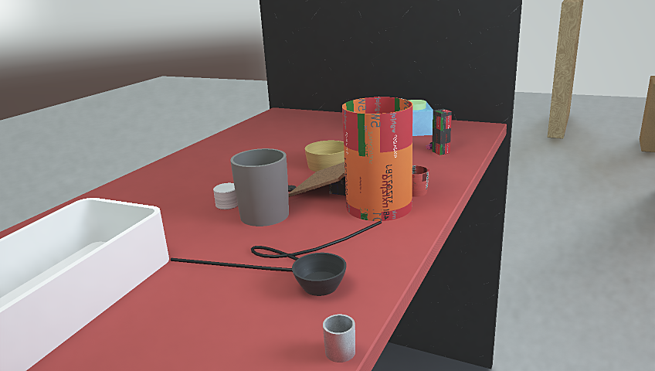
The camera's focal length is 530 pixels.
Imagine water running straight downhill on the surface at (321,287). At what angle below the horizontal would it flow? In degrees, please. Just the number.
68
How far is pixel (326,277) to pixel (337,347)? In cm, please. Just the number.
15.2
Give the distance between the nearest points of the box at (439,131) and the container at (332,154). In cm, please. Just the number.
18.3
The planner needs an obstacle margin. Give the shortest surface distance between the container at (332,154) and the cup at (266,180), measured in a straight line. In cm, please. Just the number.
16.2
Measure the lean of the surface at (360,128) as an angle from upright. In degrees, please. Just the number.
0
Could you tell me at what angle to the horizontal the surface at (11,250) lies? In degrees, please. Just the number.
90
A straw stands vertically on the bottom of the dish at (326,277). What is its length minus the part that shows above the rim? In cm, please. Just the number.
2.2
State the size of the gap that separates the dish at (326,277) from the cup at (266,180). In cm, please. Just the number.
16.4
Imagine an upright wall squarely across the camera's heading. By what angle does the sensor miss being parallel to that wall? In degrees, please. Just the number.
22
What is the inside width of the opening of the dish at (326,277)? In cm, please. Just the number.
6.4
